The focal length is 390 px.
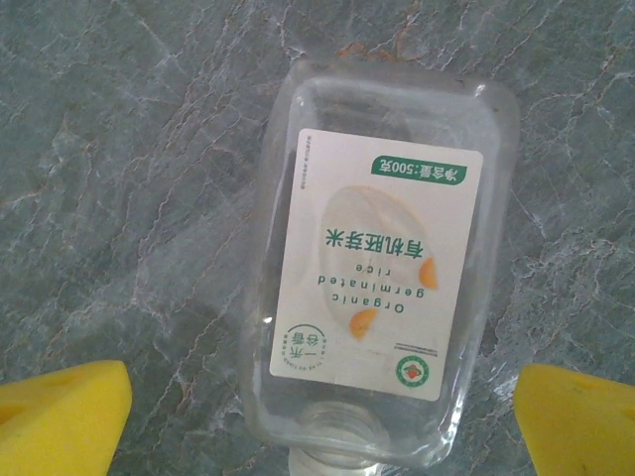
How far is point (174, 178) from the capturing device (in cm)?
18.7

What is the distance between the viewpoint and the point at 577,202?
0.175 meters

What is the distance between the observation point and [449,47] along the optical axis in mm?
173

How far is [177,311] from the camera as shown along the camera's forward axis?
0.194 metres

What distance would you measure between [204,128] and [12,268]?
12.5cm

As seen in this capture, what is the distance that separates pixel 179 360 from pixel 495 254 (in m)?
0.164

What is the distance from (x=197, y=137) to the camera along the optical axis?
185 mm

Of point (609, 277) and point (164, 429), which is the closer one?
point (609, 277)

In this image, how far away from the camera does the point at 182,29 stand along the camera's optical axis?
18.1 centimetres

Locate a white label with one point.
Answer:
(382, 268)

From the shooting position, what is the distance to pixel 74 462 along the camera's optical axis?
7.4cm

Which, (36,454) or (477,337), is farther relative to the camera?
(477,337)

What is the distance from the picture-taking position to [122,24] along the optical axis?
0.598ft

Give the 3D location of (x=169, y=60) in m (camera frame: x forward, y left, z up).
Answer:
(0.182, 0.072, 0.082)

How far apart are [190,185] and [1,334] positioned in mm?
130

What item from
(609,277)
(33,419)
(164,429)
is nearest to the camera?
(33,419)

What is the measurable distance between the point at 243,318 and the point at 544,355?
146 millimetres

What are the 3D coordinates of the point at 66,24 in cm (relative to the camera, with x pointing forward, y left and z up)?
(18.4, 12.2, 10.1)
